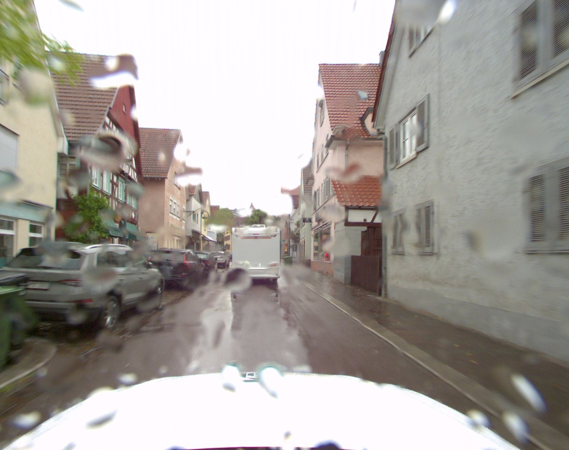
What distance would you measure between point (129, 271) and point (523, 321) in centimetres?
708

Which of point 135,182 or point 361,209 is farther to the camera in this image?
point 135,182

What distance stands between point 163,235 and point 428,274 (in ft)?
74.4

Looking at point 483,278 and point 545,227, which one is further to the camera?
point 483,278

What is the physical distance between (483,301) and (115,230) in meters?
15.1

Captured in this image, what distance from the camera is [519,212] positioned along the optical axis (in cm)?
555

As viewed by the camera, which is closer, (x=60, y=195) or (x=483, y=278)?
(x=483, y=278)

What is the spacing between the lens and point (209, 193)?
4905 cm

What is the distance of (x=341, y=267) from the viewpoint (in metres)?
15.9

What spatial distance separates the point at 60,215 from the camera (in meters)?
13.3

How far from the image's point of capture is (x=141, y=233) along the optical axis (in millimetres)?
21914

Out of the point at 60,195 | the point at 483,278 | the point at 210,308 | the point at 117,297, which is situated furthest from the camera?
the point at 60,195

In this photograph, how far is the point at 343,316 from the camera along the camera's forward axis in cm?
752

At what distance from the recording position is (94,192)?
14.6 meters

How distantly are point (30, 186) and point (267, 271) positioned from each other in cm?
969

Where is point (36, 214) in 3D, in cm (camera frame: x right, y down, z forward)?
(-917, -38, 1113)

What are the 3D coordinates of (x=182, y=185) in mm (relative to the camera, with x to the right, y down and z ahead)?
(-10871, -4022, 33609)

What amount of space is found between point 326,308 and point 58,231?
12030 mm

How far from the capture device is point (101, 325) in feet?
16.8

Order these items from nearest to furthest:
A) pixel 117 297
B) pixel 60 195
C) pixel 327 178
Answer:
pixel 117 297 → pixel 60 195 → pixel 327 178

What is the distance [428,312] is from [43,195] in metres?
13.5

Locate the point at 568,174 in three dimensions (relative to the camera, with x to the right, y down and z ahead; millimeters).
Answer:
(3693, -632, 4792)

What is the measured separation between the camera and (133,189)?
844 inches
